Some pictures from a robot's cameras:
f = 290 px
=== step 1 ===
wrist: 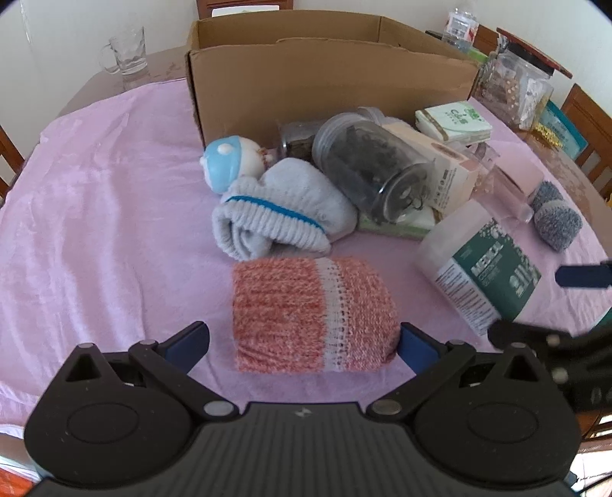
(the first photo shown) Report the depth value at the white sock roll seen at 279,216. Estimated at 6.2 inches.
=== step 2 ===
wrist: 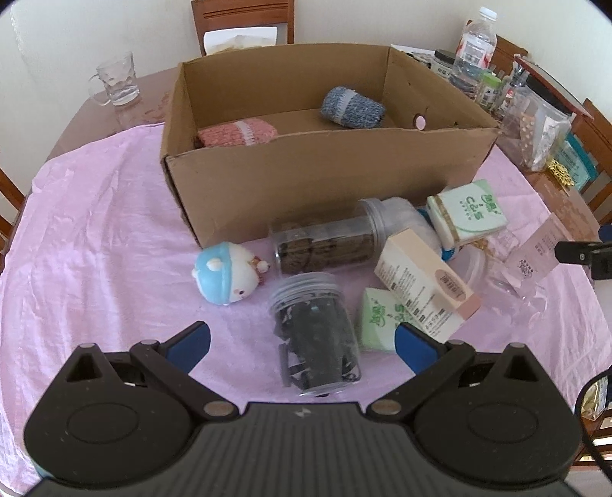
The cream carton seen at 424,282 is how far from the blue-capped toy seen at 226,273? It comes to 5.1 inches.
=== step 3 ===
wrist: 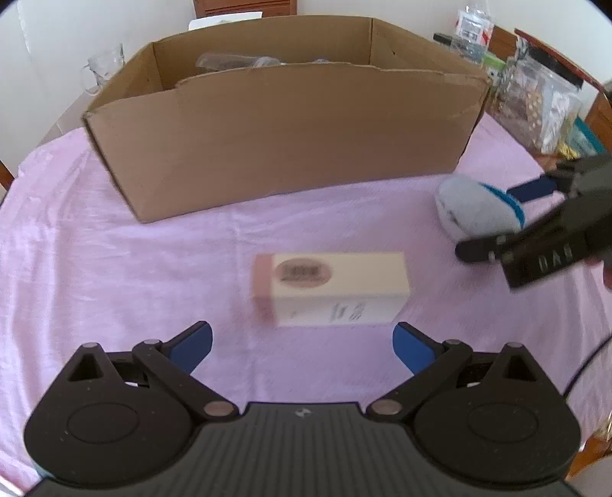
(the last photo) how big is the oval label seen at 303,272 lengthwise Estimated 1.1 inches.
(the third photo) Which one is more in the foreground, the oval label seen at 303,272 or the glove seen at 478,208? That would be the oval label.
